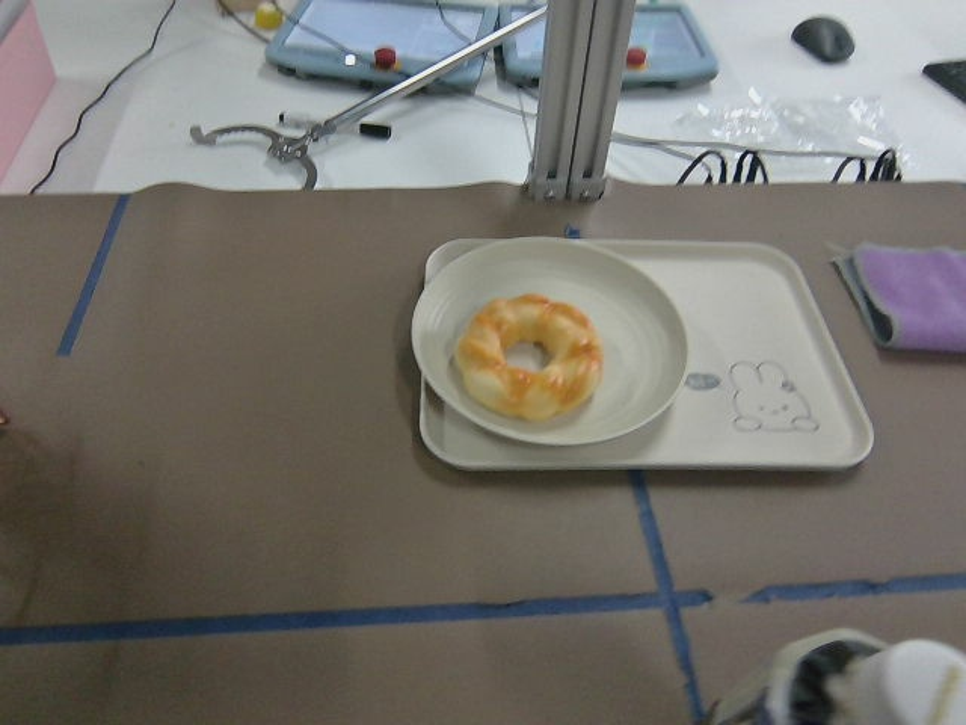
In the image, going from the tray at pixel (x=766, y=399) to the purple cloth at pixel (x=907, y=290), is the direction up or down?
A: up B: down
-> A: up
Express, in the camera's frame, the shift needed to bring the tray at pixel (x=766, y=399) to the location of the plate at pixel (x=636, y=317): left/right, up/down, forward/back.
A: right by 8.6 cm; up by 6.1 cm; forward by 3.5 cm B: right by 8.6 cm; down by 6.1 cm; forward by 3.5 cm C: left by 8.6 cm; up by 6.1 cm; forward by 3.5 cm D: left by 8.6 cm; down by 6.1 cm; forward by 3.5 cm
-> C: left by 8.6 cm; up by 6.1 cm; forward by 3.5 cm
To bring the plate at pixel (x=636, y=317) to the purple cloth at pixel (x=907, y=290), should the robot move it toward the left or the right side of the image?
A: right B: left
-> A: right
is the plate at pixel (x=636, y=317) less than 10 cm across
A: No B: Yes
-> A: No
